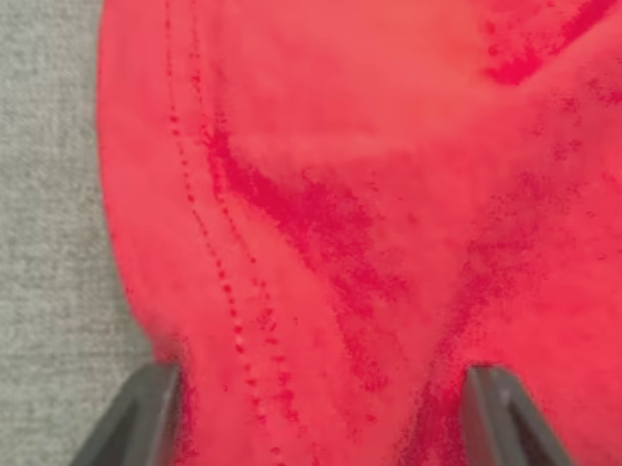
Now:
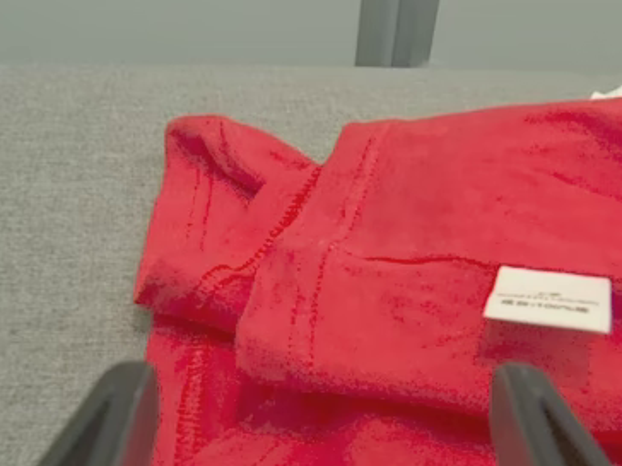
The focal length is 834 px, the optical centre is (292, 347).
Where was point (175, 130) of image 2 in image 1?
out of view
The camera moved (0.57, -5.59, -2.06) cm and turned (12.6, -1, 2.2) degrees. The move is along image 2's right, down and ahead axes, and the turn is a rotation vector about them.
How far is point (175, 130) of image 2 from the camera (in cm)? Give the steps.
Same point in image 1: out of view, so can't triangulate
Depth by eye ≈ 28.7 cm
